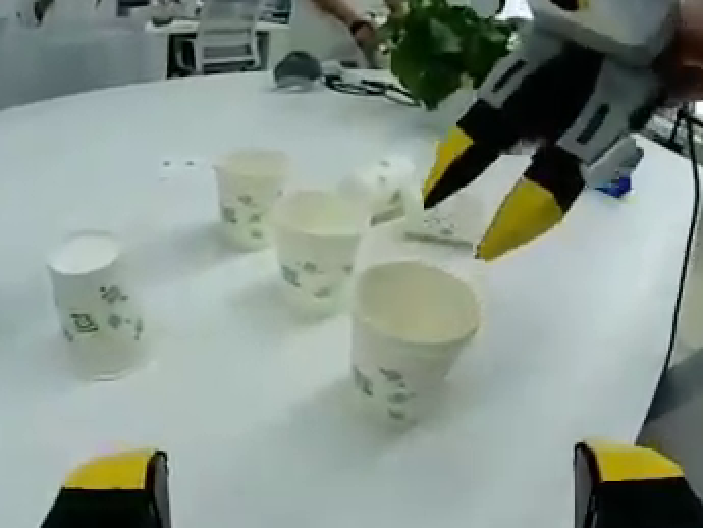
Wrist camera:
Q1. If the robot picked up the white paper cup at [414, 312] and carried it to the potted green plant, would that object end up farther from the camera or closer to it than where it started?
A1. farther

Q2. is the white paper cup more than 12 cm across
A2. no

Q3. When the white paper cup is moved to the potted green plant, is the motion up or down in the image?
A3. up

